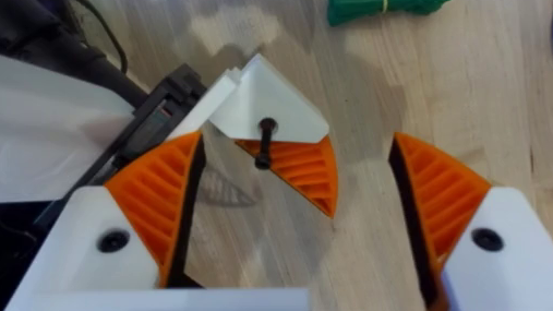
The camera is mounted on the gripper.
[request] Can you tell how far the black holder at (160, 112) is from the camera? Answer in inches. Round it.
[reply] approximately 7 in
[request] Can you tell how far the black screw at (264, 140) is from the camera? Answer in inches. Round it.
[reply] approximately 8 in
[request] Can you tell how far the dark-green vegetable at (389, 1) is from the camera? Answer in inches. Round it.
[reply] approximately 13 in
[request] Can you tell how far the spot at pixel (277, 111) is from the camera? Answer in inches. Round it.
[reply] approximately 8 in
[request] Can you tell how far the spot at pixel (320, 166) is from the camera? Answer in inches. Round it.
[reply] approximately 9 in
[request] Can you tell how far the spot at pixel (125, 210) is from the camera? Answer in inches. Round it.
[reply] approximately 5 in
